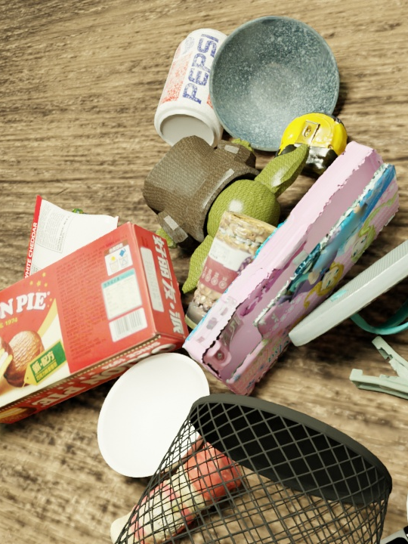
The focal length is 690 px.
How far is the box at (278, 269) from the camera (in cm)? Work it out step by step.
Opposite edges: (383, 163), (212, 373)
True span ≈ 22.8 cm
Span in pixels = √((383 - 212)² + (373 - 163)²) = 271 px
Depth = focal length · true span / span in pixels = 690 · 22.8 / 271 = 58.1 cm
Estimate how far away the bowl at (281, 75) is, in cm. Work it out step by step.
Opposite edges: (274, 16), (274, 151)
True span ≈ 14.6 cm
Span in pixels = 151 - 16 = 135 px
Depth = focal length · true span / span in pixels = 690 · 14.6 / 135 = 74.6 cm
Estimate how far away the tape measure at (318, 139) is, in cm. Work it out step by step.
Opposite edges: (337, 118), (306, 172)
True span ≈ 6.2 cm
Span in pixels = √((337 - 306)² + (172 - 118)²) = 62 px
Depth = focal length · true span / span in pixels = 690 · 6.2 / 62 = 69.0 cm
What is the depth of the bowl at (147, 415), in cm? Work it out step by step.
Opposite edges: (186, 355), (109, 466)
True span ≈ 11.6 cm
Span in pixels = √((186 - 109)² + (466 - 355)²) = 135 px
Depth = focal length · true span / span in pixels = 690 · 11.6 / 135 = 59.3 cm
